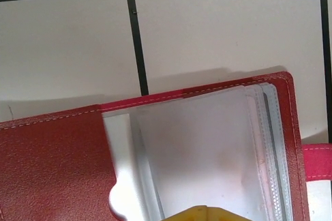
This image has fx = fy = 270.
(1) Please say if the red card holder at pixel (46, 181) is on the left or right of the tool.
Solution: left
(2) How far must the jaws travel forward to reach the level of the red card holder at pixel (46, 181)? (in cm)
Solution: 3.5
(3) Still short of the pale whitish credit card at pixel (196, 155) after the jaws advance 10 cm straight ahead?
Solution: No.
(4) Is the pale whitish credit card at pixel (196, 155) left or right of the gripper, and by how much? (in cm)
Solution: left by 0.4
